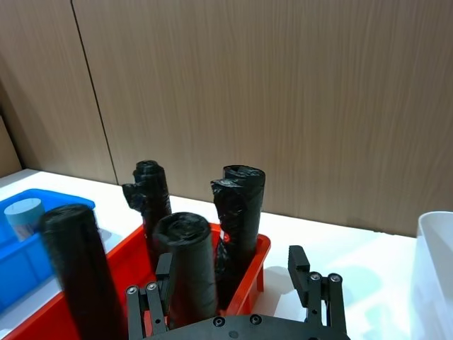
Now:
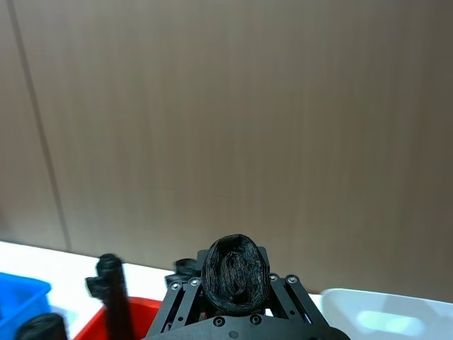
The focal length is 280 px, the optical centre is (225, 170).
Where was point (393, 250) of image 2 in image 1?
out of view
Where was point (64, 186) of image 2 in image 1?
[109, 112]
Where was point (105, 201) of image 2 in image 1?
[149, 126]
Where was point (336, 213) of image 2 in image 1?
[435, 125]
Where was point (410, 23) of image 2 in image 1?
out of view
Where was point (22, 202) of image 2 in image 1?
[71, 132]
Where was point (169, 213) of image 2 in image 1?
[217, 136]
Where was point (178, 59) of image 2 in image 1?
out of view
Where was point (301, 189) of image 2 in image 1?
[387, 94]
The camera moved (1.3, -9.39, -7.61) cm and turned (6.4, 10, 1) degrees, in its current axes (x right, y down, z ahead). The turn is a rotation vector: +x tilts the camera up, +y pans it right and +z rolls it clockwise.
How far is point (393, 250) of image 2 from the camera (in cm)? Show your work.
Same point in image 1: out of view, so can't triangulate
Depth ≈ 46.9 cm
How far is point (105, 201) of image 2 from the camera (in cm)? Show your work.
Same point in image 1: (149, 126)
Lens distortion: small
Corrected for the turn = (149, 126) rotated by (-6.4, -10, -1) degrees = (94, 158)
Parallax in y = 158 − 201 = -43 px
Pixels from centre = 158 − 170 = -12 px
Depth = (focal length × move down − pixels from centre × move ahead) ÷ parallax = (280 × (-9.39) − (-12) × (-7.61)) ÷ (-43) = (-2629.2 − 91.32) ÷ (-43) = -2720.52 ÷ (-43) = 63.3 cm
